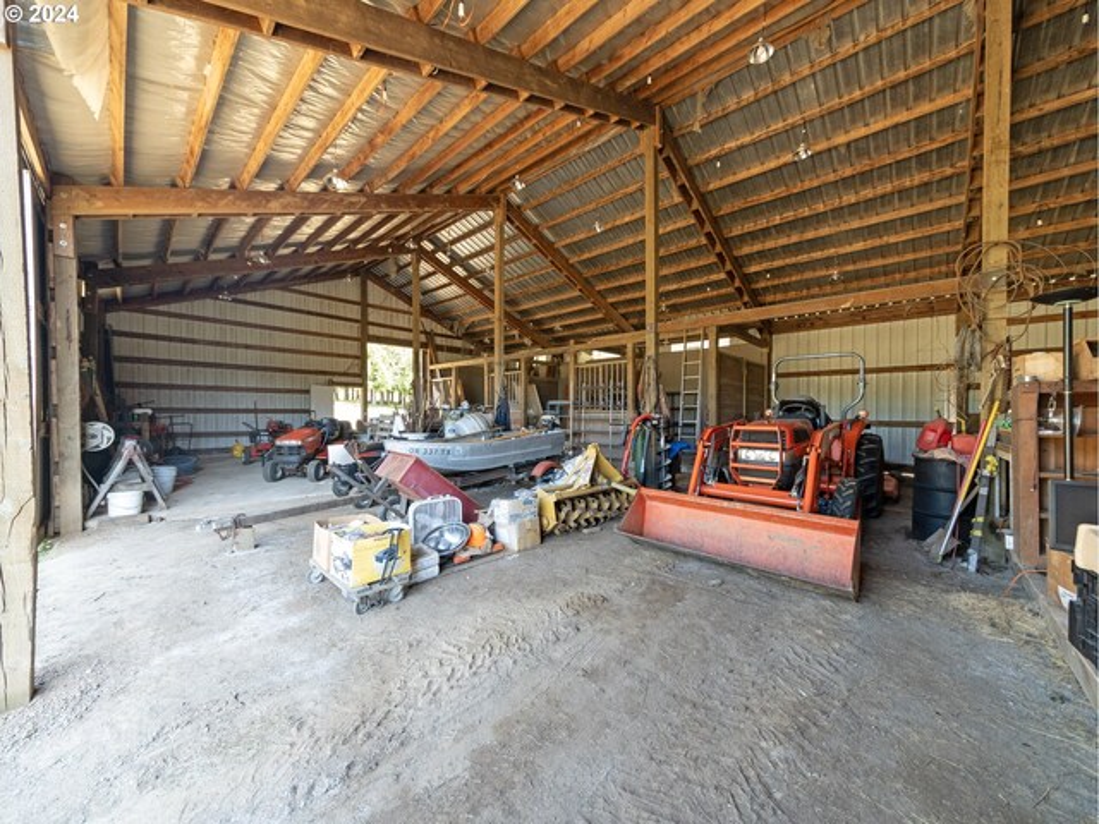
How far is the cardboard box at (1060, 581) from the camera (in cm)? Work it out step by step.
Opposite edges: (1061, 551), (1061, 605)
Real size ≈ 30.7 cm
Size in pixels = 605 − 551 = 54 px
Focal length ≈ 460 px
Depth = focal length × real size ÷ size in pixels = 460 × 30.7 ÷ 54 = 261.5 cm
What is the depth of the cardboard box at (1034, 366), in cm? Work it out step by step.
Opposite edges: (1012, 366), (1063, 366)
Real size ≈ 34.8 cm
Size in pixels = 1063 − 1012 = 51 px
Depth = focal length × real size ÷ size in pixels = 460 × 34.8 ÷ 51 = 313.9 cm
